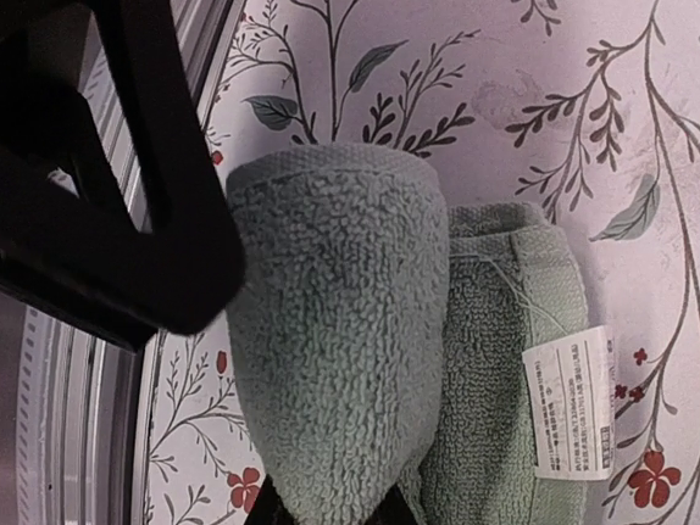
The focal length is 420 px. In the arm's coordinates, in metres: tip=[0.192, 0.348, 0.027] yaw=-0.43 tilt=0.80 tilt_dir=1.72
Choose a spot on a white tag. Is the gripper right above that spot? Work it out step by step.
White tag: pixel (571, 370)
Going straight down, the gripper lands at: (330, 482)
Offset right in the picture ≈ 0.056 m
Offset up in the picture ≈ 0.026 m
Picture right, in the arm's axes = (cos(yaw), sin(yaw)) = (cos(-0.43), sin(-0.43)) = (0.909, -0.417)
Picture up, in the arm's axes = (-sin(yaw), cos(yaw)) = (0.417, 0.909)
Move = offset right × picture right + offset up × picture up = 0.056 × (0.909, -0.417) + 0.026 × (0.417, 0.909) = (0.062, 0.000) m
New position = tip + move = (0.192, 0.348) + (0.062, 0.000) = (0.254, 0.348) m
Length of the move = √(0.062² + 0.000²) = 0.062 m
Lined up (within 0.02 m)? 0.062 ≥ 0.02, so no
